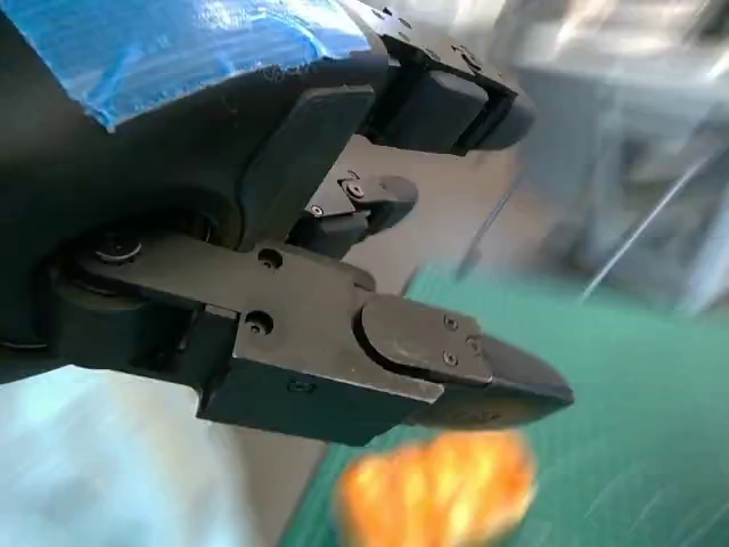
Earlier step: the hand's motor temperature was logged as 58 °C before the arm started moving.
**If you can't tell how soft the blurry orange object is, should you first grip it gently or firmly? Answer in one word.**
Gently

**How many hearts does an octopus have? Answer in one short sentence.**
An octopus has three hearts.

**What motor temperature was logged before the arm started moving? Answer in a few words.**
58 °C

**How far does the camera sit from the spot @ (440, 492)? [centimeters] Reply in plain English.**
Measured from the camera, the spot @ (440, 492) is 24.6 cm away.

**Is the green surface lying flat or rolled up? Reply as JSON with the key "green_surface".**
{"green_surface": "flat"}

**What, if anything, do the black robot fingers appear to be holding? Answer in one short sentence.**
The fingers don't appear to be holding anything.

**Under 10 cm from the camera, the spot at (723, 416)?**
nope

**is the spot at (668, 407) nearer to camera compared to the spot at (570, 331)**
yep

